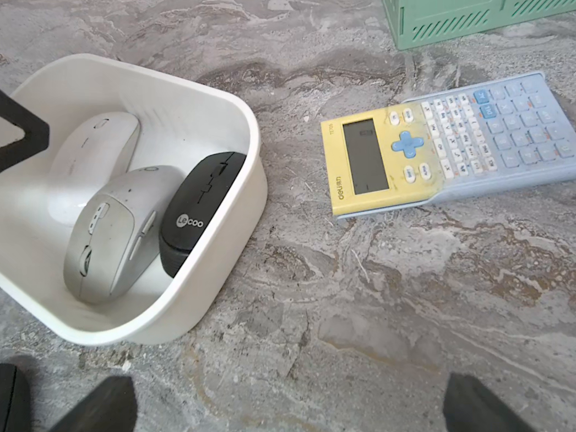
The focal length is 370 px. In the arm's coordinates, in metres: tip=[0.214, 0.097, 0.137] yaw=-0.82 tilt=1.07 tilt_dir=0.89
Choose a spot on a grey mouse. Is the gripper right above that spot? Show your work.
Grey mouse: pixel (113, 244)
Going straight down, the gripper lands at: (355, 425)
Offset right in the picture ≈ -0.151 m
Offset up in the picture ≈ 0.097 m
Picture right, in the arm's axes = (cos(yaw), sin(yaw)) = (cos(-0.82), sin(-0.82)) = (0.682, -0.731)
Picture up, in the arm's axes = (-sin(yaw), cos(yaw)) = (0.731, 0.682)
Move = offset right * picture right + offset up * picture up = -0.151 * (0.682, -0.731) + 0.097 * (0.731, 0.682) = (-0.032, 0.177) m
New position = tip + move = (0.214, 0.097) + (-0.032, 0.177) = (0.182, 0.274) m
Distance to move = sqrt((-0.032)^2 + 0.177^2) = 0.180 m
Lined up (within 0.02 m)? 0.180 >= 0.02, so no
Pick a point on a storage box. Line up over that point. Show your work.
Storage box: pixel (0, 228)
Going straight down, the gripper lands at: (355, 425)
Offset right in the picture ≈ -0.277 m
Offset up in the picture ≈ 0.130 m
Picture right, in the arm's axes = (cos(yaw), sin(yaw)) = (cos(-0.82), sin(-0.82)) = (0.682, -0.731)
Picture up, in the arm's axes = (-sin(yaw), cos(yaw)) = (0.731, 0.682)
Move = offset right * picture right + offset up * picture up = -0.277 * (0.682, -0.731) + 0.130 * (0.731, 0.682) = (-0.094, 0.291) m
New position = tip + move = (0.214, 0.097) + (-0.094, 0.291) = (0.120, 0.388) m
Distance to move = sqrt((-0.094)^2 + 0.291^2) = 0.306 m
Lined up before moving (within 0.02 m)? 0.306 >= 0.02, so no
